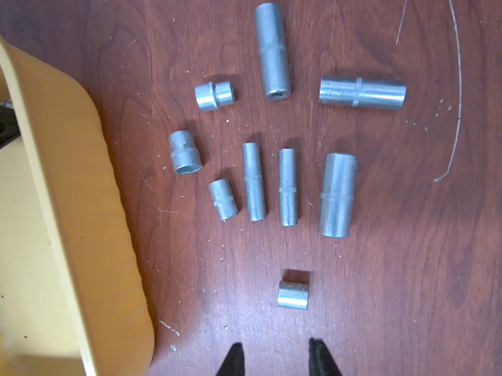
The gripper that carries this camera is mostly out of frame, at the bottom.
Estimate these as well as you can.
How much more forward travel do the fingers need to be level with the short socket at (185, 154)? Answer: About 10.0 centimetres
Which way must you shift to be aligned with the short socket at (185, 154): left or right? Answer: Left
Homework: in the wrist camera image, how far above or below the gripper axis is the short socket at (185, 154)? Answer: 4.3 centimetres up
